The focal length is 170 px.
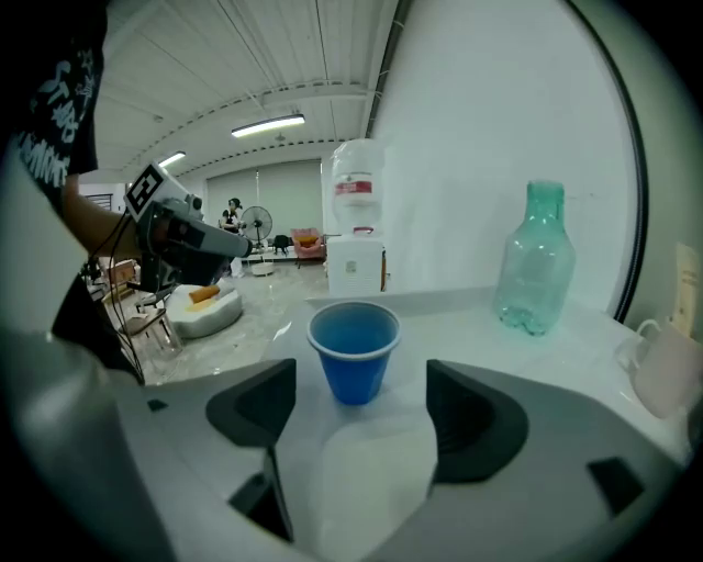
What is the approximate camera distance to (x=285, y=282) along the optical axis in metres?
2.691

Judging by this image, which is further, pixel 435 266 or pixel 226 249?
pixel 435 266

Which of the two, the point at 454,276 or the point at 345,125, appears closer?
the point at 454,276

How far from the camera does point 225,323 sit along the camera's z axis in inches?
54.69

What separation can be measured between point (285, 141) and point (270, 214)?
70.00 inches

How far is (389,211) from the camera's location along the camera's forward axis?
1.645 metres

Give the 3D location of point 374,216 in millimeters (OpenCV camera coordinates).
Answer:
(89, -311, 814)

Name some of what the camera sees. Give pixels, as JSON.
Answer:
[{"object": "green-tinted clear bottle", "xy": [535, 263]}, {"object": "small blue cup", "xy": [355, 352]}]

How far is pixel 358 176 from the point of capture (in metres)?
0.719

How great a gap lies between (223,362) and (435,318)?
1.452 m

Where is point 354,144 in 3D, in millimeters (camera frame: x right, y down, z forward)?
(-12, -634, 662)

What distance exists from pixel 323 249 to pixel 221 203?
310.1cm

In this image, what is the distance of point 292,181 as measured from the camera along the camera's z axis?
139.84 inches

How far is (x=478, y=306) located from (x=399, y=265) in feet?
3.733

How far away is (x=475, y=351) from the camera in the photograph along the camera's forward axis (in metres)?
0.183

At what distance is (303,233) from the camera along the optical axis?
12.304 ft

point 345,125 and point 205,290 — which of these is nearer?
point 205,290

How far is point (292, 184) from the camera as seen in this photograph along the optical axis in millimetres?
3577
